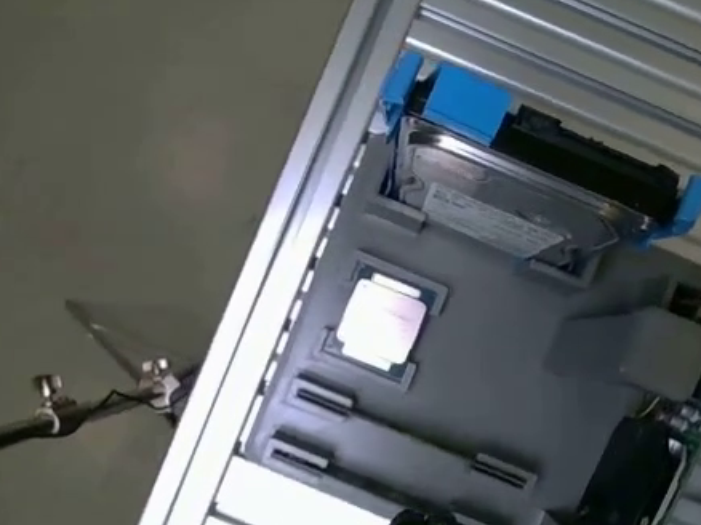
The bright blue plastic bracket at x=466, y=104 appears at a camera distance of 21.1 centimeters.
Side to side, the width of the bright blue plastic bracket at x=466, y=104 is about 2.5 centimeters.
